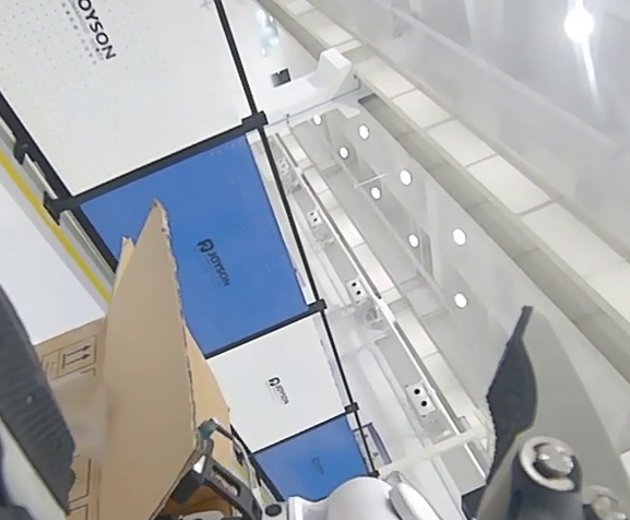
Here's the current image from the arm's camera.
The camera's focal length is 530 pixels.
**Question:** Depth-wise, the surface at (244, 386) or the surface at (580, 269): which comes first?
A) the surface at (580, 269)
B) the surface at (244, 386)
**Answer:** B

**Question:** camera to the surface at (155, 331) distance pls
A) 30 cm
B) 9 cm
C) 20 cm
D) 13 cm
**Answer:** A

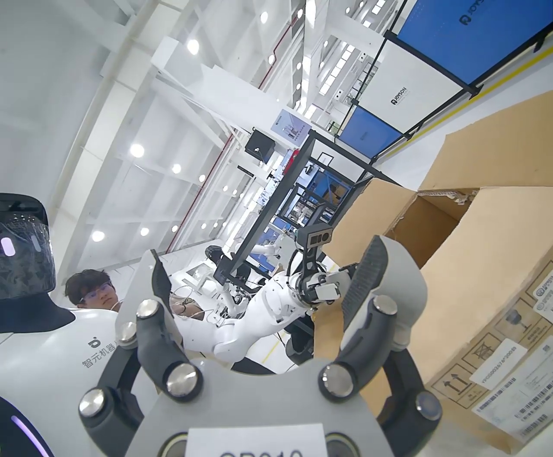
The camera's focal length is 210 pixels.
**Question:** Depth-wise, the surface at (464, 162) or the surface at (250, 110): which comes first?
A) the surface at (250, 110)
B) the surface at (464, 162)
**Answer:** B

**Question:** camera to the surface at (386, 249) distance pls
A) 8 cm
B) 13 cm
**Answer:** A

